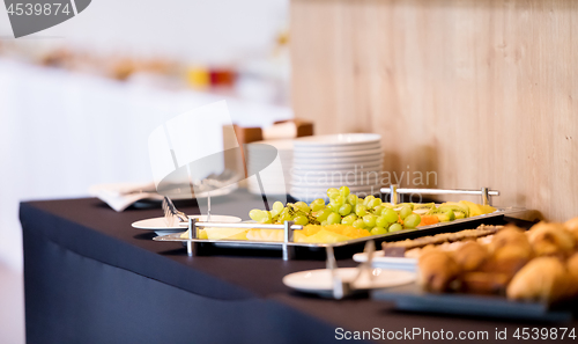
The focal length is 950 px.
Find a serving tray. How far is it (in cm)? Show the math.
Location: (291, 246)
Opposite edges: (153, 239), (524, 211)
Size in pixels = √((524 - 153)² + (239 - 211)²) = 372 px
Actual size ≈ 55.0 cm
Depth = focal length × actual size / size in pixels = 950 × 55.0 / 372 = 140.5 cm
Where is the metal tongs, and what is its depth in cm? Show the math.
Location: (362, 269)
Opposite edges: (333, 297), (375, 243)
Size in pixels = √((375 - 333)² + (297 - 243)²) = 68 px
Actual size ≈ 8.3 cm
Depth = focal length × actual size / size in pixels = 950 × 8.3 / 68 = 116.0 cm
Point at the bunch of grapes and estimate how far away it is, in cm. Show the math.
Location: (342, 213)
Opposite edges: (252, 210), (420, 217)
Size in pixels = √((420 - 252)² + (217 - 210)²) = 168 px
Actual size ≈ 27.1 cm
Depth = focal length × actual size / size in pixels = 950 × 27.1 / 168 = 153.2 cm
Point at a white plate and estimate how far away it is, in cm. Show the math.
Location: (346, 275)
Opposite edges: (283, 282), (415, 277)
Size in pixels = √((415 - 283)² + (282 - 277)²) = 132 px
Actual size ≈ 16.6 cm
Depth = focal length × actual size / size in pixels = 950 × 16.6 / 132 = 119.5 cm
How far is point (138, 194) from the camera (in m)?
1.97
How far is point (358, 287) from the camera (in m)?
1.17
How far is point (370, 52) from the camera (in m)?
2.26
